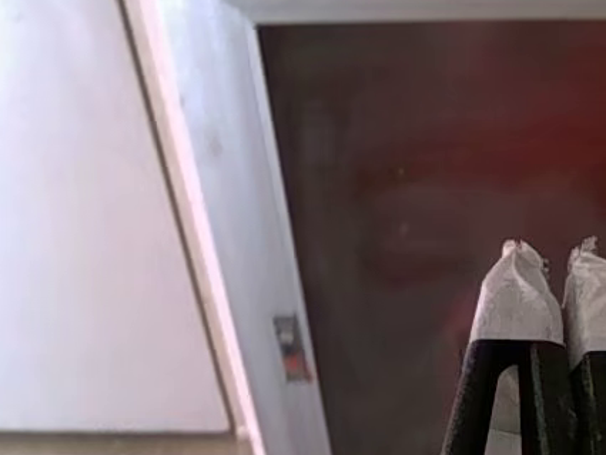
depth reading for the spot at pixel x=134, y=24	99.2 cm
Euclidean the spot at pixel x=197, y=358–the spot at pixel x=40, y=404	25.2 cm
nearest pick (the spot at pixel x=40, y=404, the spot at pixel x=539, y=133)	the spot at pixel x=539, y=133
the spot at pixel x=197, y=358 vs the spot at pixel x=317, y=363 closest	the spot at pixel x=317, y=363
the spot at pixel x=295, y=367 z distance from camera	92.6 cm
the spot at pixel x=134, y=24 ↔ the spot at pixel x=317, y=363 distance	38.4 cm
the spot at pixel x=539, y=133 → the spot at pixel x=30, y=395 length	87.5 cm
the spot at pixel x=30, y=395 camera depth	133.7 cm
